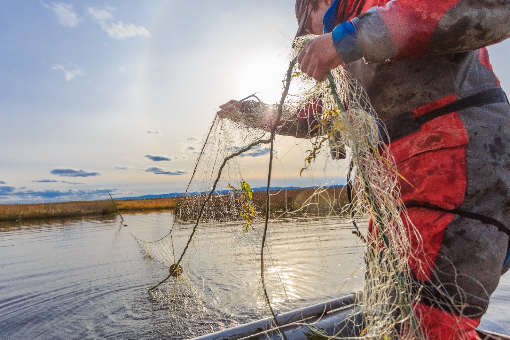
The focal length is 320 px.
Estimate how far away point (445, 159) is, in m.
0.700
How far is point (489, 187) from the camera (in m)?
0.688
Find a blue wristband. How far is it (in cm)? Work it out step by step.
Position in the image: (346, 42)
Edges: (340, 23), (353, 61)
Size in pixels = sqrt((353 - 340)^2 + (61 - 23)^2) = 40 px
True size: about 8.5 cm
Distance = focal length * true size / size in pixels = 320 * 8.5 / 40 = 68.0 cm
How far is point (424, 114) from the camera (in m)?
0.731
